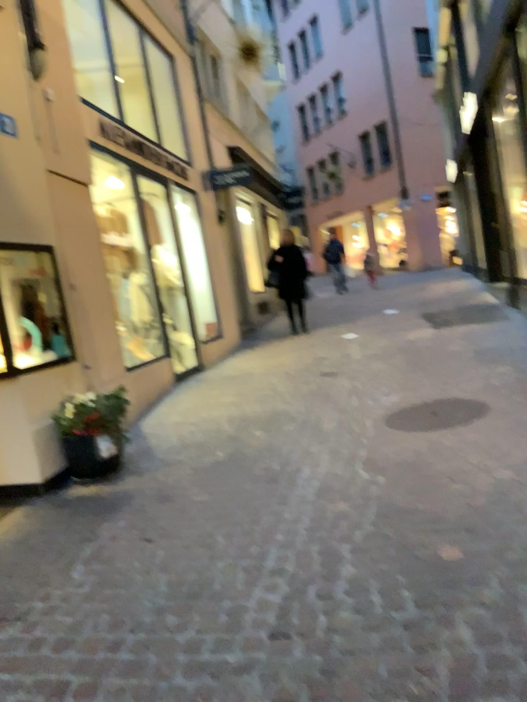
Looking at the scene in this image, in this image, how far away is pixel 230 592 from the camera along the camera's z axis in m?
2.42

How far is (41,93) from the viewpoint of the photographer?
4469 mm

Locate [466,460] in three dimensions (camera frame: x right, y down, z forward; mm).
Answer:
(1122, 645, 3232)

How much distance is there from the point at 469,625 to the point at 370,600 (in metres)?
0.38

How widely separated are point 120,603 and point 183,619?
342mm

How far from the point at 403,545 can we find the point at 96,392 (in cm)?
266

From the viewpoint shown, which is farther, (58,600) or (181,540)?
(181,540)

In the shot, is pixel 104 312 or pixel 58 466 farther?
pixel 104 312

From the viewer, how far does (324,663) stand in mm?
1905

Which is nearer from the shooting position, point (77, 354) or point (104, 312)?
point (77, 354)

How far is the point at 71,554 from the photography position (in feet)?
9.82

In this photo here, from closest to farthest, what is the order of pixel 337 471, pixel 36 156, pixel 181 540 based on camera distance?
pixel 181 540
pixel 337 471
pixel 36 156

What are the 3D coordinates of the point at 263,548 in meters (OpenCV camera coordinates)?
(0.01, 0.95, 2.73)

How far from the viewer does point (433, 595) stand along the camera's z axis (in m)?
2.12

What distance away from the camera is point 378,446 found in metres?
3.77

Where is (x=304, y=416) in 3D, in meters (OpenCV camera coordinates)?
(0.35, 0.60, 4.78)

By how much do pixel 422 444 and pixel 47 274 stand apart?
2971 mm

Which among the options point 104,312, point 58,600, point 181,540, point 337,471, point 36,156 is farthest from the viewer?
point 104,312

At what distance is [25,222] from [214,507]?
2510 mm

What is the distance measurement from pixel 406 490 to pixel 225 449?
161cm

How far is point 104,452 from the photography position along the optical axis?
403cm

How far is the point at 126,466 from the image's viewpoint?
4.20 m

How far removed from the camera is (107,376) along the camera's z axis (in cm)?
489
